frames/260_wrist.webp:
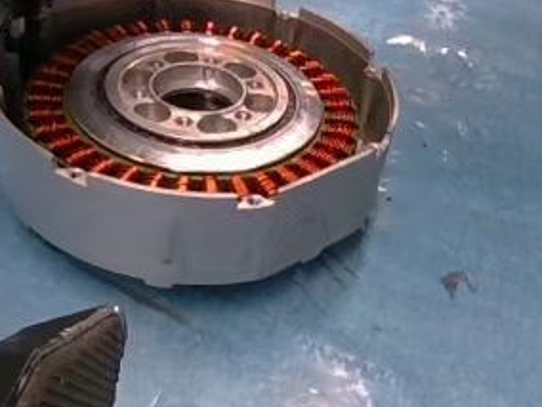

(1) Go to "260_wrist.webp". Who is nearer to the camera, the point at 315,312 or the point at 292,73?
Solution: The point at 315,312
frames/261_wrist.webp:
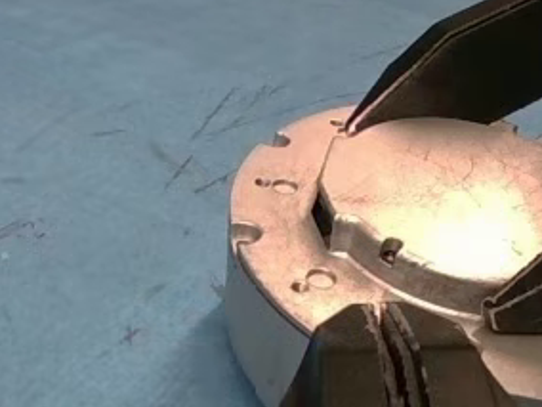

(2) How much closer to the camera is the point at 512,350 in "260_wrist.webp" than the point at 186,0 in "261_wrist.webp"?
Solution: 192 millimeters
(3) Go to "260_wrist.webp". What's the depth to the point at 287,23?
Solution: 209 millimeters
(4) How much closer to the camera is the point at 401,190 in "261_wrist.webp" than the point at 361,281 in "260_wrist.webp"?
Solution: 30 millimeters
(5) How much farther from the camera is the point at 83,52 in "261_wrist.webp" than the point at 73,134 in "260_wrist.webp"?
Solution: 130 millimeters
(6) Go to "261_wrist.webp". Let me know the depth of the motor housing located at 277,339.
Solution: 129 millimeters
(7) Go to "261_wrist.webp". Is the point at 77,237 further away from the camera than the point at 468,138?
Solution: Yes
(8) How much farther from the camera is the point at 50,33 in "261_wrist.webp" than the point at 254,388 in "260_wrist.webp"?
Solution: 161 millimeters
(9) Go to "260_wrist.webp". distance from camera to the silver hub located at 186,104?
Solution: 187 millimeters
